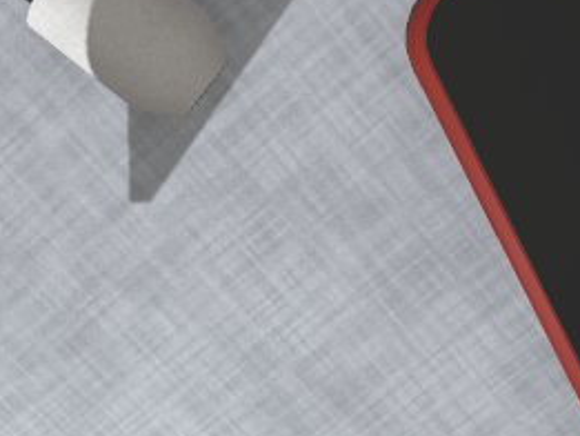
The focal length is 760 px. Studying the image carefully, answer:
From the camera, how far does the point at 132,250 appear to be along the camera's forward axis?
5.13 inches

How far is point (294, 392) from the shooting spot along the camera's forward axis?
5.41 inches

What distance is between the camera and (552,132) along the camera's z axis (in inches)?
4.73

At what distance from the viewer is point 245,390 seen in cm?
13.7

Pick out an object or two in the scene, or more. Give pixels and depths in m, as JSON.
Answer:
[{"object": "plug", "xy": [98, 1], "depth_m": 0.104}]
